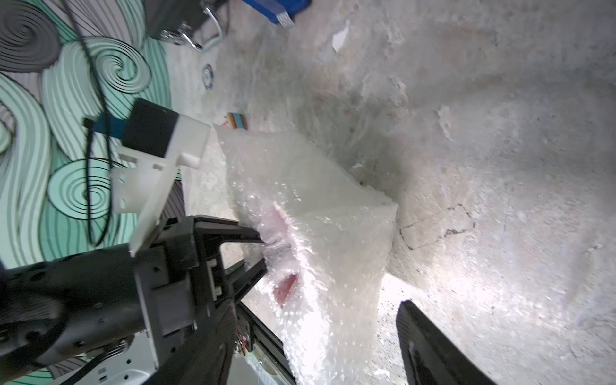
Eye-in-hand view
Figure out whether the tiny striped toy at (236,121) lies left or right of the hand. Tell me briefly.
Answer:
Left, as far as I can tell.
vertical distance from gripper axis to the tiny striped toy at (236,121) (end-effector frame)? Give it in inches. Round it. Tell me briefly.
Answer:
Should be 1 inch up.
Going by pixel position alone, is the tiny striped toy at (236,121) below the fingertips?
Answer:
No.
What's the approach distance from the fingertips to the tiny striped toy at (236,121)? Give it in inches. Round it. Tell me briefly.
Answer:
11 inches or so.
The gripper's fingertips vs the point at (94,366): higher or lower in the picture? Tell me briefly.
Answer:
In the picture, the gripper's fingertips appear higher than the point at (94,366).
